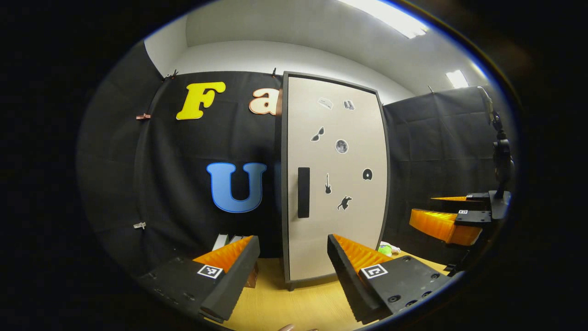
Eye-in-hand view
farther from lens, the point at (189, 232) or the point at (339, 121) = The point at (189, 232).
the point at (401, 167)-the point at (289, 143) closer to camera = The point at (289, 143).
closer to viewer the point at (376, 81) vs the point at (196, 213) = The point at (196, 213).
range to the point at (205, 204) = 71 cm.
